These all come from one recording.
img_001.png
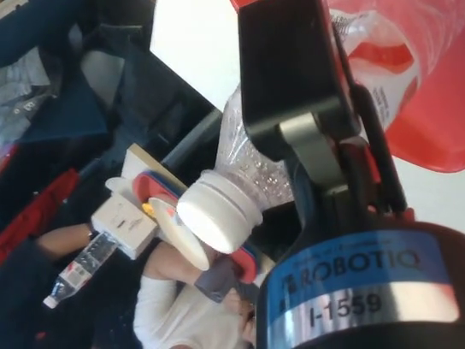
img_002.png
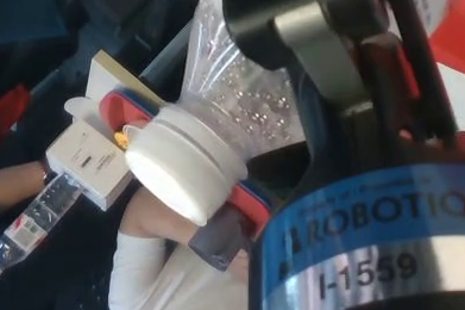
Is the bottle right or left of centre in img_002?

left

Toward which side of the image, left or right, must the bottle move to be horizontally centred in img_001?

right

